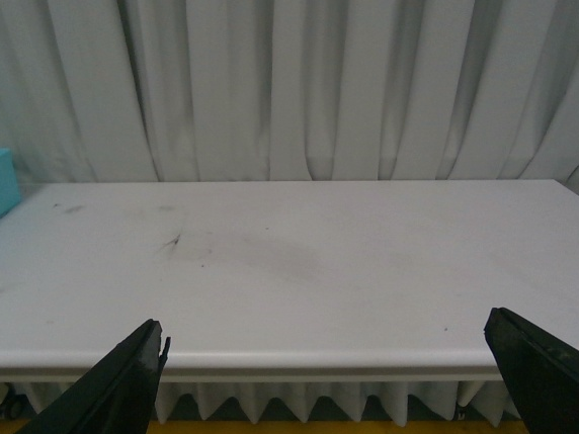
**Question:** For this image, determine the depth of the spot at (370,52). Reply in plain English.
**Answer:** The depth at the spot at (370,52) is 63.4cm.

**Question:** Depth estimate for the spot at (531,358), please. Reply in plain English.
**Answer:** The distance from the camera to the spot at (531,358) is 8.6cm.

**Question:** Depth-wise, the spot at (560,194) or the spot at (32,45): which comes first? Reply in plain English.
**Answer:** Comparing how far the spot at (560,194) and the spot at (32,45) are from the camera, the nearer is the spot at (32,45).

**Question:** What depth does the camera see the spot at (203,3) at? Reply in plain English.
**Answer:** The spot at (203,3) is at a depth of 58.7cm.

